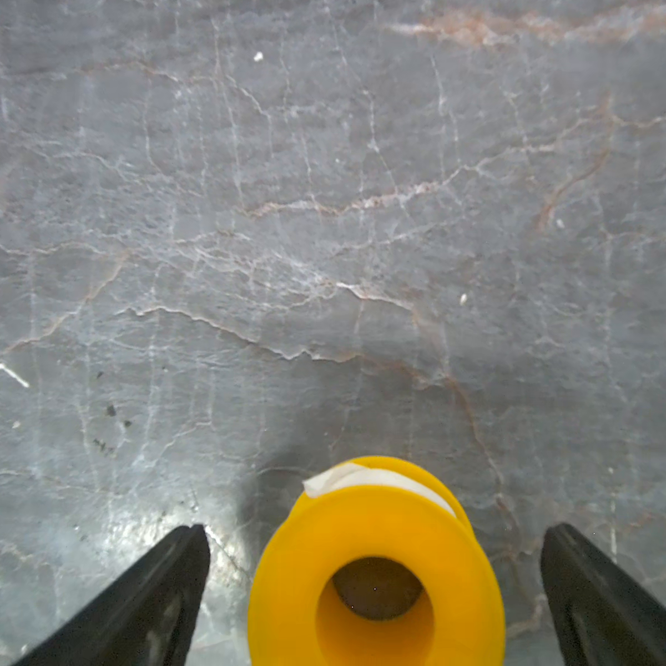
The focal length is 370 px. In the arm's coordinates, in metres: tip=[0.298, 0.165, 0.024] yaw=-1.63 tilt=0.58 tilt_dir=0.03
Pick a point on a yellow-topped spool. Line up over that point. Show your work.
Yellow-topped spool: pixel (357, 523)
Where the gripper would land: (375, 543)
Offset right in the image ≈ -0.004 m
Offset up in the image ≈ 0.009 m
Image right, in the arm's axes = (cos(yaw), sin(yaw)) = (cos(-1.63), sin(-1.63)) = (-0.059, -0.998)
Image up, in the arm's axes = (-sin(yaw), cos(yaw)) = (0.998, -0.059)
Move = offset right * image right + offset up * image up = -0.004 * (-0.059, -0.998) + 0.009 * (0.998, -0.059) = (0.009, 0.003) m
Goal = tip + move = (0.298, 0.165) + (0.009, 0.003) = (0.307, 0.168) m
Distance to move = sqrt(0.009^2 + 0.003^2) = 0.009 m
Lined up to begin with (within 0.02 m)? 0.009 < 0.02, so yes
